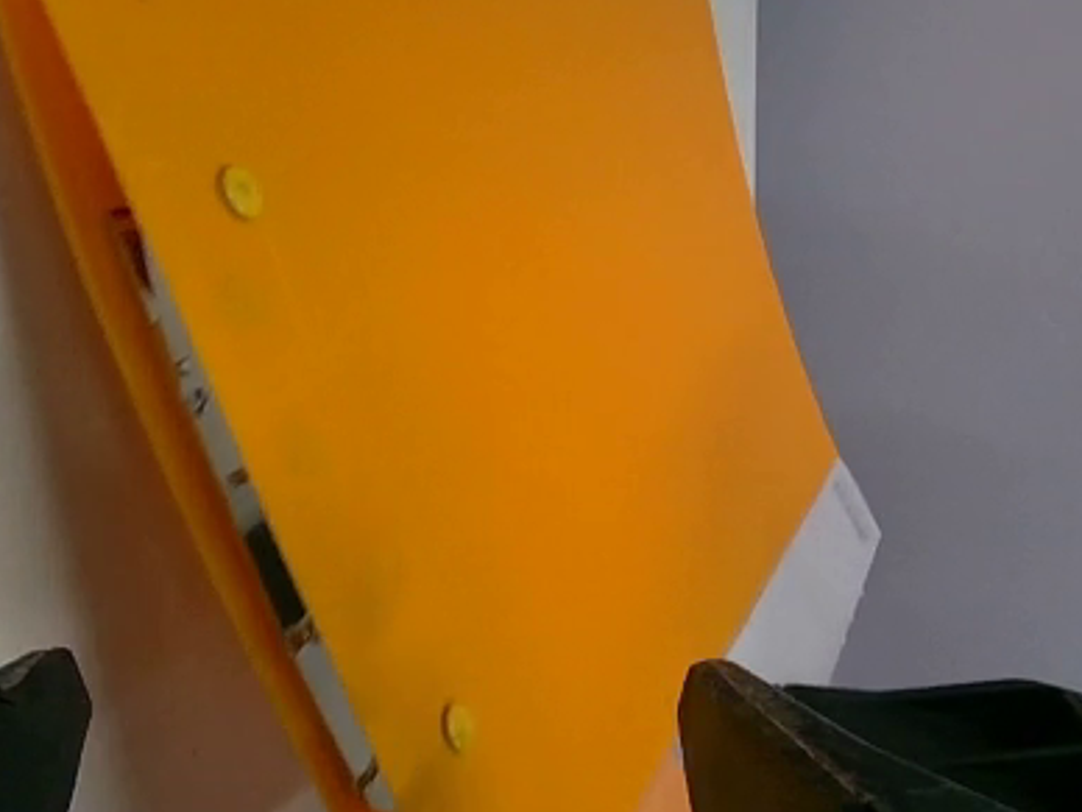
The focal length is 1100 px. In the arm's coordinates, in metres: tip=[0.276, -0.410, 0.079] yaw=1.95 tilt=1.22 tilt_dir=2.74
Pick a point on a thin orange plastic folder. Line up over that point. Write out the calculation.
Thin orange plastic folder: at (564, 336)
Going straight down, the gripper lands at: (335, 674)
Gap right in the picture ≈ 0.096 m
Gap up in the picture ≈ 0.050 m
Picture right, in the arm's axes = (cos(yaw), sin(yaw)) = (cos(1.95), sin(1.95)) = (-0.370, 0.929)
Picture up, in the arm's axes = (-sin(yaw), cos(yaw)) = (-0.929, -0.370)
Move = gap right × picture right + gap up × picture up = 0.096 × (-0.370, 0.929) + 0.050 × (-0.929, -0.370) = (-0.082, 0.071) m
Goal = tip + move = (0.276, -0.410) + (-0.082, 0.071) = (0.194, -0.339) m
Distance to move = √((-0.082)² + 0.071²) = 0.108 m
Lined up before the move (within 0.02 m)? 0.108 ≥ 0.02, so no
